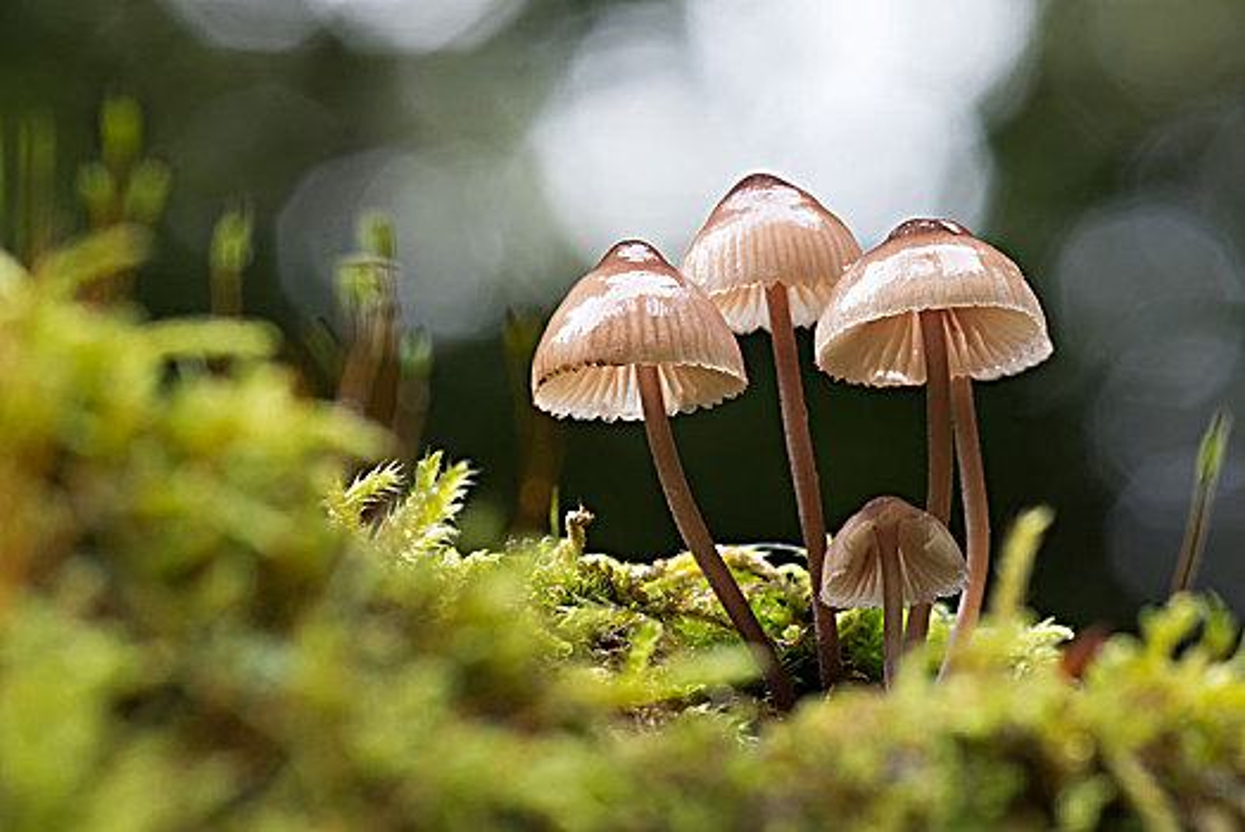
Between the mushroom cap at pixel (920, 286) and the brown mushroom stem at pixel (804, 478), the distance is 0.028 m.
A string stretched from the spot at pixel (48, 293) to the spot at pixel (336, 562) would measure 0.023 m.
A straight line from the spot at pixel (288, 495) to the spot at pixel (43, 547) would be 0.014 m long.
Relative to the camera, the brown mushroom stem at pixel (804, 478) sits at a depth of 0.155 m.
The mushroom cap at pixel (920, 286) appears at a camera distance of 0.136 m.
